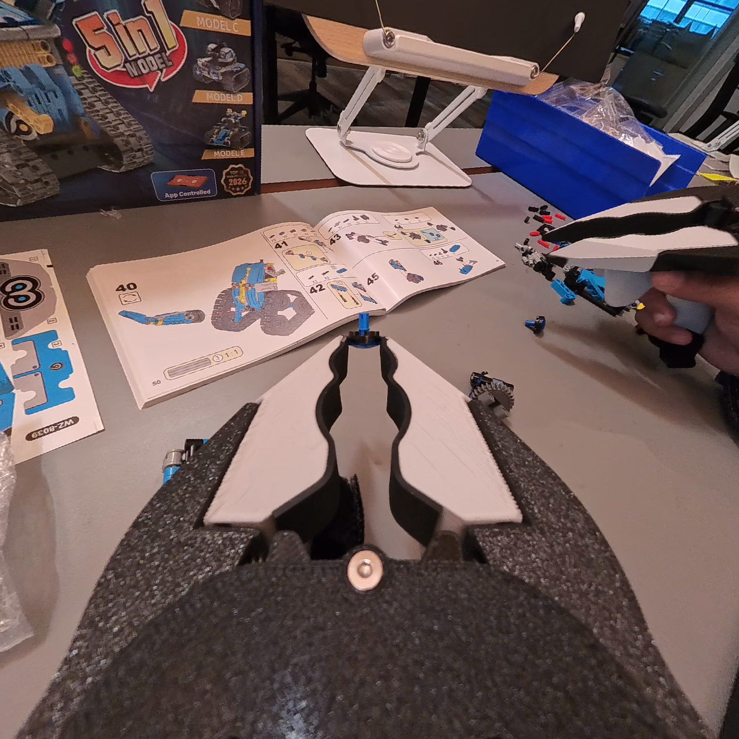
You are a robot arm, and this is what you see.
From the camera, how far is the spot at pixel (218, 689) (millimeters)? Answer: 40 mm
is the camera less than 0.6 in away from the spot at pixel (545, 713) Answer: no
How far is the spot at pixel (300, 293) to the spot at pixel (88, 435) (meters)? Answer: 0.156 m
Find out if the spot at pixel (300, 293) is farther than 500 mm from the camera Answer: no
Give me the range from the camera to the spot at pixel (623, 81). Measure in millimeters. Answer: 4316 mm
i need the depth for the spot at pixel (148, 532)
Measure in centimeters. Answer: 6.0 cm
